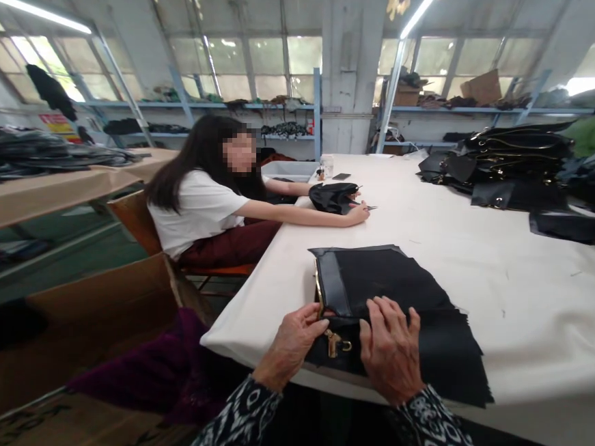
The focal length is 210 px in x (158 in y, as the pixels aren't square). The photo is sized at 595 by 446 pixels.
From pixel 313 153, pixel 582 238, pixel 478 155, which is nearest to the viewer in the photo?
pixel 582 238

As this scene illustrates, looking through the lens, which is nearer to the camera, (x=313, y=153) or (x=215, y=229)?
(x=215, y=229)

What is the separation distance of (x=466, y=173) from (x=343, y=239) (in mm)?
833

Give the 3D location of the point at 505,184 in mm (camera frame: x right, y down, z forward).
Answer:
(928, -228, 818)

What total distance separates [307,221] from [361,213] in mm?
179

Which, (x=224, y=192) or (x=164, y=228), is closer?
(x=224, y=192)

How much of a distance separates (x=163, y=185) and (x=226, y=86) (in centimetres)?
389.3

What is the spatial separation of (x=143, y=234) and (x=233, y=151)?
1.934ft

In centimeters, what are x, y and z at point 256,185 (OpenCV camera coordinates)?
(-15.9, -20.4, 88.6)

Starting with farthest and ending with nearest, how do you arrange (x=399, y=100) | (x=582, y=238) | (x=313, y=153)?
(x=313, y=153) > (x=399, y=100) > (x=582, y=238)

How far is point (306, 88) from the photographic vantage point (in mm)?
3270

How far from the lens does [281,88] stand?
3.335 meters

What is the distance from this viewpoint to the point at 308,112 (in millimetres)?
3373

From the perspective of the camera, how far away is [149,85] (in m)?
3.377

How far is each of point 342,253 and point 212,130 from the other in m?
0.655

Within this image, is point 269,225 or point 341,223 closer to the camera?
point 341,223

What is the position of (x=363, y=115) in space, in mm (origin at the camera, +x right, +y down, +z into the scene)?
(993, -2139, 3017)

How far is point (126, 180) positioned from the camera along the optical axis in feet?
6.223

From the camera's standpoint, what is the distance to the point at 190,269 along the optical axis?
101.4 centimetres

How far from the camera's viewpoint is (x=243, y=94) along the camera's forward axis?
3440mm

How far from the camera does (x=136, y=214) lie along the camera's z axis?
0.924 m

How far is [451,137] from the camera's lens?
351.4 centimetres

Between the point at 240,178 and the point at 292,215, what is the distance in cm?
28.3
